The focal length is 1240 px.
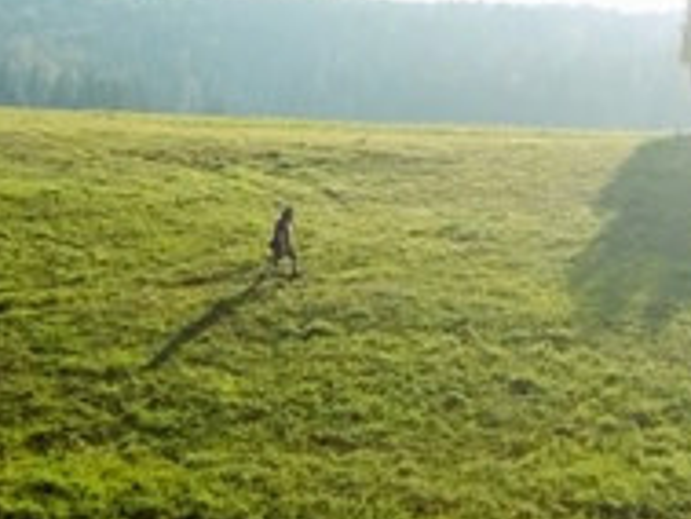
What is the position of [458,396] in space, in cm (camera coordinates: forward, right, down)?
(2839, 262, 315)

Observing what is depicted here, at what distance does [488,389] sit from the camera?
28.8 meters

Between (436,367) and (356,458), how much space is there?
217 inches

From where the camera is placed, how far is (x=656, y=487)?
76.2 feet

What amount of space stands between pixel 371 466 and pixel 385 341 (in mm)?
7410

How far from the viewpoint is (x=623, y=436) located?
84.8ft

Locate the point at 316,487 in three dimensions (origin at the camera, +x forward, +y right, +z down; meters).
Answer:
(23.72, -0.50, 4.32)

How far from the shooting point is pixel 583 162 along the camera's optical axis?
54.3 meters

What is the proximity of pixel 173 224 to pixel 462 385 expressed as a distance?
16.0m

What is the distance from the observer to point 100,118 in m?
63.4

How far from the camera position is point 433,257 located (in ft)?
130

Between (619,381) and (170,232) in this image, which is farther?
(170,232)

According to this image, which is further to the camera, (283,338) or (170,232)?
(170,232)

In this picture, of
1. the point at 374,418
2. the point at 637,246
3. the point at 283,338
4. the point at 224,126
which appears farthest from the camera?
the point at 224,126

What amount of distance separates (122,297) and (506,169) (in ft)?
72.7

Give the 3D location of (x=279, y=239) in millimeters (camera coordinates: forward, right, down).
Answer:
(37822, -1810, -560)

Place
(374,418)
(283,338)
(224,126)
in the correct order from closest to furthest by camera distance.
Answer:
1. (374,418)
2. (283,338)
3. (224,126)

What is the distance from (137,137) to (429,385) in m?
30.0

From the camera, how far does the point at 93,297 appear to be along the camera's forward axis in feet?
114

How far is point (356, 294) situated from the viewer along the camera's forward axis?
117 feet

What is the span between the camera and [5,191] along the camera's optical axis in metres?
45.3

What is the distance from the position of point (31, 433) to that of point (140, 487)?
3.67 m
